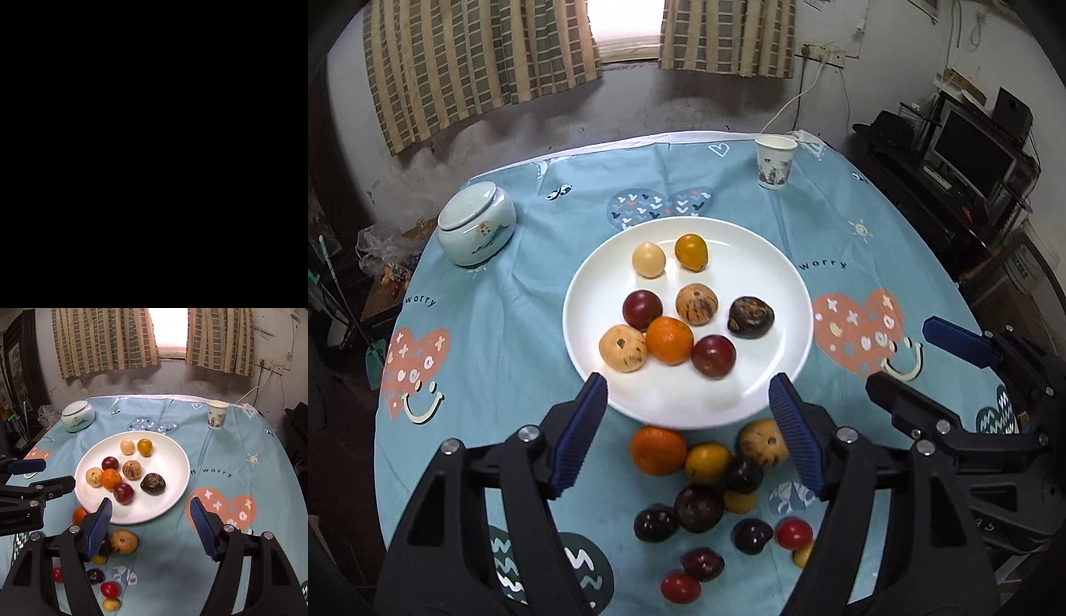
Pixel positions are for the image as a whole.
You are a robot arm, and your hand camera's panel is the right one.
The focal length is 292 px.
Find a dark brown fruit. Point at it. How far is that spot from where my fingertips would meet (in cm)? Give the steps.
Where the fingertips would meet: at (686, 376), depth ≈ 13.1 cm
Dark brown fruit: at (749, 316), depth ≈ 27.7 cm
Forward = object depth - fingertip depth = 27.7 - 13.1 = 14.6 cm
Right of the fingertips ≈ 6.1 cm
Down from the fingertips ≈ -1.9 cm
Straight-line distance = √(forward² + right² + down²) = √(14.6² + 6.1² + (-1.9)²) = 15.9 cm
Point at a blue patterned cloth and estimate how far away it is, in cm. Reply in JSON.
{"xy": [853, 266], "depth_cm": 35.6}
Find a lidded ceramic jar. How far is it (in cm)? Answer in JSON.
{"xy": [476, 223], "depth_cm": 31.0}
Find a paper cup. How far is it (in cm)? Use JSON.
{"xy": [775, 163], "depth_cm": 41.9}
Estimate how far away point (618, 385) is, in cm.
25.2
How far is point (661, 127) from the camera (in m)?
0.948
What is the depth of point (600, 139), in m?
0.929
